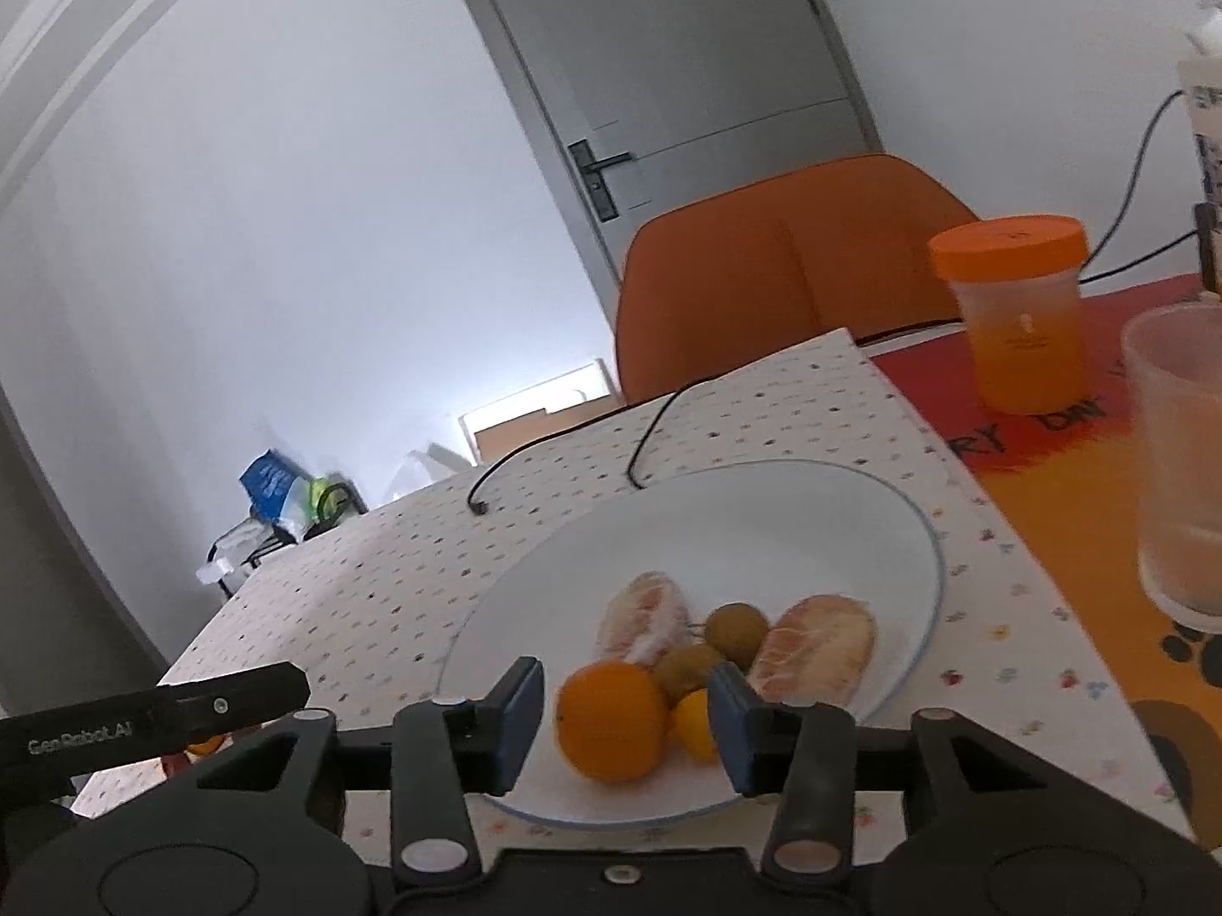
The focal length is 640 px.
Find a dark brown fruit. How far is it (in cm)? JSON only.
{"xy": [734, 629], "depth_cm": 23.3}
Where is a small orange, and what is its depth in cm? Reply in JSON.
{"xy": [611, 706], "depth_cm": 20.5}
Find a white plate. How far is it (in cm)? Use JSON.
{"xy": [782, 533], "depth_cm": 28.9}
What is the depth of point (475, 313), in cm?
171.5
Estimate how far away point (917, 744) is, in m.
0.079
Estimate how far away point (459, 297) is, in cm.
169.4
